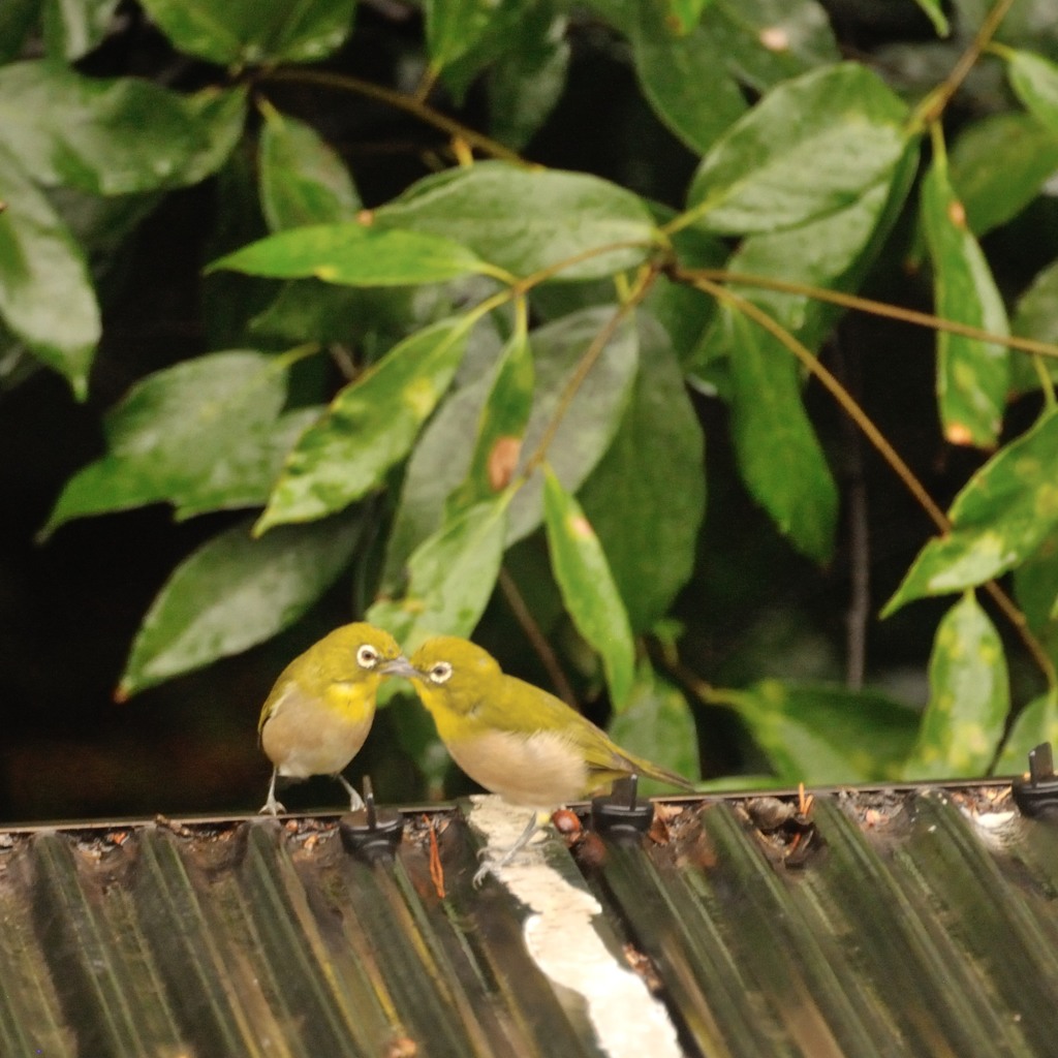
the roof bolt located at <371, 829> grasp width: 21 millimeters
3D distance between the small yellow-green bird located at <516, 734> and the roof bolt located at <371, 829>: 59 millimeters
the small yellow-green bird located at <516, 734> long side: 108 millimeters
